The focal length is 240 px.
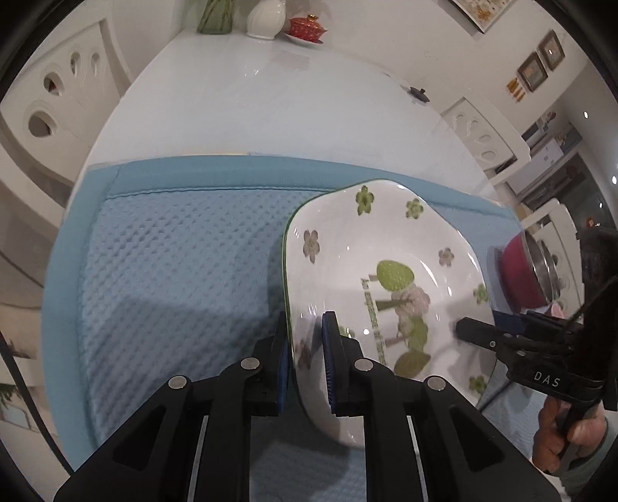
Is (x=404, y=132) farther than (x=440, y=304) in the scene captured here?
Yes

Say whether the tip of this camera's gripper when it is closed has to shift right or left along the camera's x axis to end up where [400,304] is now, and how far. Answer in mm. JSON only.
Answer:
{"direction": "right", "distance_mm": 68}

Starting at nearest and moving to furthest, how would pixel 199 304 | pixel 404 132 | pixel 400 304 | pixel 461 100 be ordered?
pixel 199 304 → pixel 400 304 → pixel 404 132 → pixel 461 100

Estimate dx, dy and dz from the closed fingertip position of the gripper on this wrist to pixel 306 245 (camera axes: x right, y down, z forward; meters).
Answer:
(0.000, -0.042, 0.002)

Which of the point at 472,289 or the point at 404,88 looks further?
the point at 404,88

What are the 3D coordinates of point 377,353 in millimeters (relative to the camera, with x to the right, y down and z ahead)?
(45, 61, 140)

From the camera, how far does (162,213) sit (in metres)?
0.157

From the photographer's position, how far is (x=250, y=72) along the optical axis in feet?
1.060

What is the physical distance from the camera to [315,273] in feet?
0.451

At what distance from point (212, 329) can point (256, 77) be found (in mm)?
403

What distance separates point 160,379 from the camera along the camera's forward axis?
102 mm

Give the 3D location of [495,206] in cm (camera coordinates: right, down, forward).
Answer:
(39.0, -10.8, 36.9)

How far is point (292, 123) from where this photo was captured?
26.9 centimetres

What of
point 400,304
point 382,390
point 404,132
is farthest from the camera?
point 404,132

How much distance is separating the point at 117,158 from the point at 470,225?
0.459 m

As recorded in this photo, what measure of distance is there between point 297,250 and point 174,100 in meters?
0.301

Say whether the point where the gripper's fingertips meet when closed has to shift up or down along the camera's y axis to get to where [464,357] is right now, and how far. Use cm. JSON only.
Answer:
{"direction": "down", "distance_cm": 4.3}

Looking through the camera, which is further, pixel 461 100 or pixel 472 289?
pixel 461 100

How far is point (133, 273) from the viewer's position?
0.131 metres

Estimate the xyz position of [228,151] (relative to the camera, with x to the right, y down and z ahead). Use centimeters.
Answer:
(-7.9, -10.8, 21.4)

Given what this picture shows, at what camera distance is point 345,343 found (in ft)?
0.309

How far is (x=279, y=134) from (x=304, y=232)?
0.178 metres

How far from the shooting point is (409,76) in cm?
62.7

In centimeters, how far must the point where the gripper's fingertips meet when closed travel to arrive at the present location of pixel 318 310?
0.9

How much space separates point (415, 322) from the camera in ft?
0.519

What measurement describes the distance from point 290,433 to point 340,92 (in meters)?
0.495

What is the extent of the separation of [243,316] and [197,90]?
33.0 centimetres
